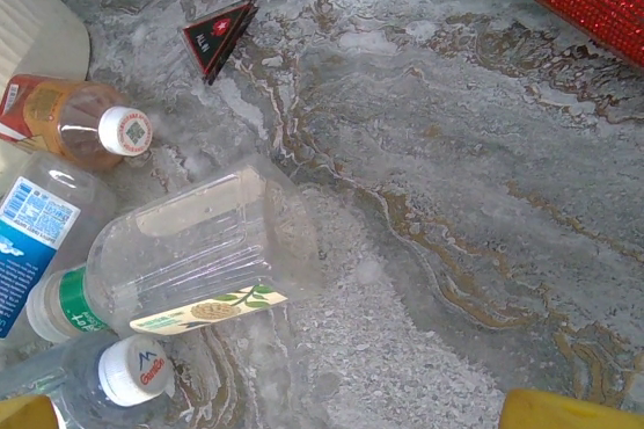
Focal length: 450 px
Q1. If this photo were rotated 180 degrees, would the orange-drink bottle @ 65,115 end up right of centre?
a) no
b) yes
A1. b) yes

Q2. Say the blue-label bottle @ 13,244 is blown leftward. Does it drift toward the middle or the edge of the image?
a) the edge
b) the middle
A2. a) the edge

